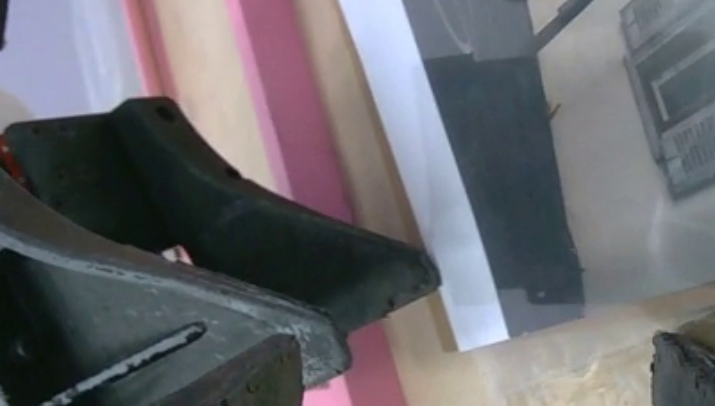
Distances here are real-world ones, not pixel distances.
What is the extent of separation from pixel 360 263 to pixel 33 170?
0.318 feet

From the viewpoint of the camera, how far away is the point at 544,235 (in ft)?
0.55

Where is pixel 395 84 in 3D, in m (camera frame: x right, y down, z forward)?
(0.012, -0.034, 0.228)

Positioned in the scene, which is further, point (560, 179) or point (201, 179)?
point (201, 179)

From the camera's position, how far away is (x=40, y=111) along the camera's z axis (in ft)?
2.93

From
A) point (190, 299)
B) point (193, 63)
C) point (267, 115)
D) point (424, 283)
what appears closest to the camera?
point (190, 299)

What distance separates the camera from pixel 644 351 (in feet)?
0.49

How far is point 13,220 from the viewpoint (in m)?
0.19

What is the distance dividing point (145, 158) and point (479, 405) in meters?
0.13

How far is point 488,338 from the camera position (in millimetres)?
203

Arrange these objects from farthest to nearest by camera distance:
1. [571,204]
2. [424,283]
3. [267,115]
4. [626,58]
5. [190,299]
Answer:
[267,115]
[424,283]
[190,299]
[571,204]
[626,58]

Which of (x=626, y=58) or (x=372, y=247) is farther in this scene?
(x=372, y=247)

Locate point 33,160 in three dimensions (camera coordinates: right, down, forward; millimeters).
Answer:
(-92, -12, 241)

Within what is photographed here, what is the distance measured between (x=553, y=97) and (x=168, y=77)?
0.50m

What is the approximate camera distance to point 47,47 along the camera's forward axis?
910 millimetres

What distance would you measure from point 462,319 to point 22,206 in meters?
0.11

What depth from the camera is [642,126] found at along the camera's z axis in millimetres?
131

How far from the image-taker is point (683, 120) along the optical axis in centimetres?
12.1

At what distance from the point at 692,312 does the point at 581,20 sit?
0.190 feet

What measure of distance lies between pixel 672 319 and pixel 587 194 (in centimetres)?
3.0

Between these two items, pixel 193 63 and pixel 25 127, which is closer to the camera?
pixel 25 127

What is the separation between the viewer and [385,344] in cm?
29.0

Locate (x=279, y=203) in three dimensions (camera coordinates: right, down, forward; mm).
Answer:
(-23, 0, 246)
